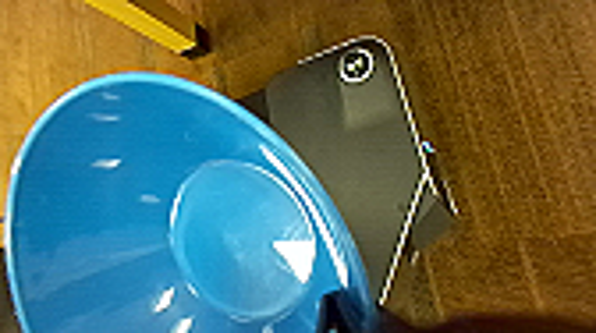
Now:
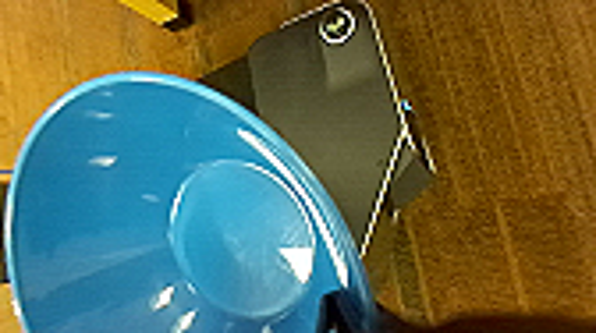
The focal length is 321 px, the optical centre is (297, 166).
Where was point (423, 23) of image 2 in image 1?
[441, 55]
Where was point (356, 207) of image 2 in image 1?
[376, 249]
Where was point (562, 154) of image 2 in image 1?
[590, 193]
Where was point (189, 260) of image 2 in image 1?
moved
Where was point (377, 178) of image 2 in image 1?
[398, 221]
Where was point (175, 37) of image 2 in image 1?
[193, 65]
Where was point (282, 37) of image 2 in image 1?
[299, 73]
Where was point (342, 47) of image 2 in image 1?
[360, 87]
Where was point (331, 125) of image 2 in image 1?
[350, 165]
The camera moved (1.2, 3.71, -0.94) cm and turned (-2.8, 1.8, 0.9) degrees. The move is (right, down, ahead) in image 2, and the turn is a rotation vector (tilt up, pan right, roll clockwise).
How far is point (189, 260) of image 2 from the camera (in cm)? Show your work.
Match in image 1: it moved, so can't triangulate
Estimated depth: about 19.9 cm
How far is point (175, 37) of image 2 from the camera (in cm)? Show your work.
Match in image 1: (193, 65)
Lens distortion: small
Without the rotation = (193, 65) rotated by (2.8, -1.8, -0.9) degrees = (178, 48)
Disparity in y = 48 - 37 = 11 px
Pixels from centre = 48 - 166 = -118 px
Depth = (focal length * move down - pixels from centre * move ahead) / disparity = (321 * 3.71 - (-118) * (-0.94)) / 11 = (1190.91 - 110.92) / 11 = 1079.99 / 11 = 98.2 cm
